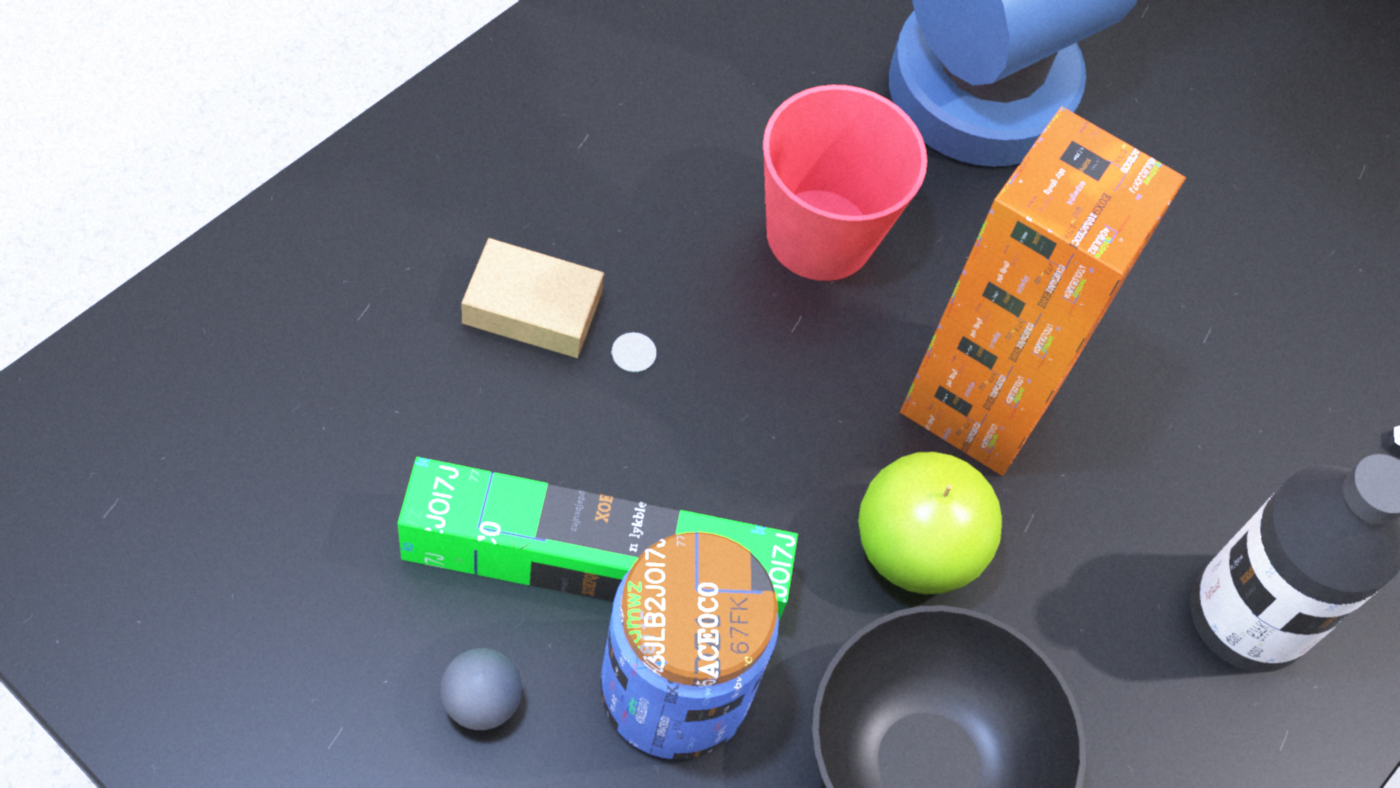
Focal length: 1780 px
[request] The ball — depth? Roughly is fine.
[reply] Roughly 86cm.
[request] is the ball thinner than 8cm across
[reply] yes
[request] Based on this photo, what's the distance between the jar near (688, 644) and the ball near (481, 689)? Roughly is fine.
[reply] Around 12cm.
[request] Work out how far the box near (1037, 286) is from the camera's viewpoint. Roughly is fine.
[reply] Looks like 84cm.
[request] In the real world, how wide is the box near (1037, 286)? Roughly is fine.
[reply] About 7cm across.
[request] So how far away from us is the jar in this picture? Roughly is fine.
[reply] Estimated at 79cm.
